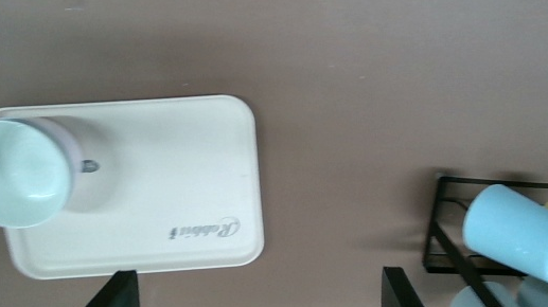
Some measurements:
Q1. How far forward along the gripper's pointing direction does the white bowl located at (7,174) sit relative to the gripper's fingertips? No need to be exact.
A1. I'd say 0.29 m.

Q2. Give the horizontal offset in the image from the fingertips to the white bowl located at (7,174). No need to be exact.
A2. Estimate: 0.31 m left.

